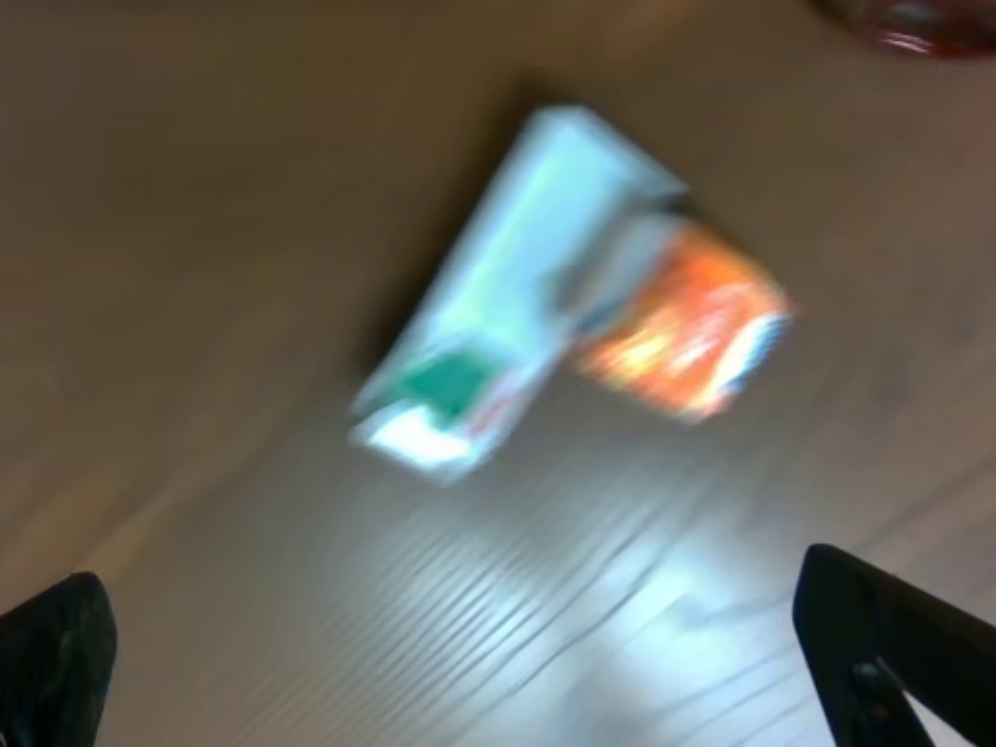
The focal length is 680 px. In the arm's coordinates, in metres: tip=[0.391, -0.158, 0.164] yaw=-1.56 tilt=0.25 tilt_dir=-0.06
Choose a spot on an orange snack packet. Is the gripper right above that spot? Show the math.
Orange snack packet: pixel (681, 351)
Spot straight below the gripper: (432, 387)
Offset right in the picture ≈ 0.090 m
Offset up in the picture ≈ 0.015 m
Picture right, in the arm's axes = (cos(yaw), sin(yaw)) = (cos(-1.56), sin(-1.56)) = (0.011, -1.000)
Picture up, in the arm's axes = (-sin(yaw), cos(yaw)) = (1.000, 0.011)
Move = offset right · picture right + offset up · picture up = 0.090 · (0.011, -1.000) + 0.015 · (1.000, 0.011) = (0.016, -0.090) m
Goal = tip + move = (0.391, -0.158) + (0.016, -0.090) = (0.407, -0.248) m
Distance to move = √(0.016² + (-0.090)²) = 0.091 m
Lined up (within 0.02 m)? 0.091 ≥ 0.02, so no
